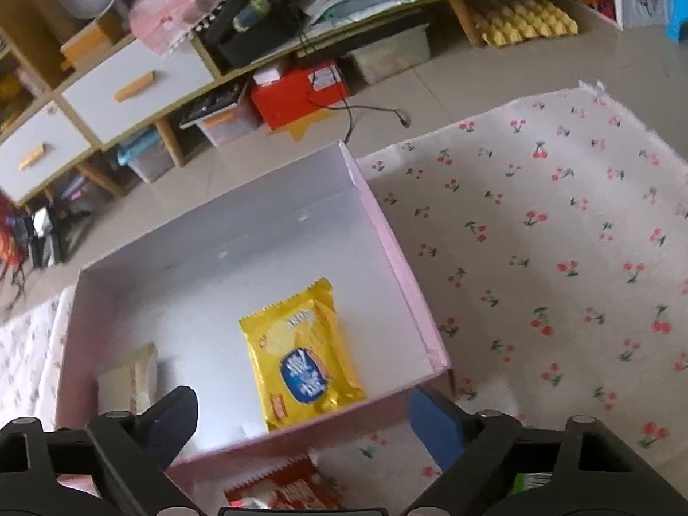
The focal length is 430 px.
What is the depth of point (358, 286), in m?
0.274
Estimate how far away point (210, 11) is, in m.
0.778
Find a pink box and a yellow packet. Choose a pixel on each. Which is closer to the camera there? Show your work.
Pink box: at (180, 288), depth ≈ 33.8 cm
Yellow packet: at (298, 353), depth ≈ 23.5 cm
Depths: 23.5 < 33.8
Closer: yellow packet
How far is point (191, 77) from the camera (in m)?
0.901
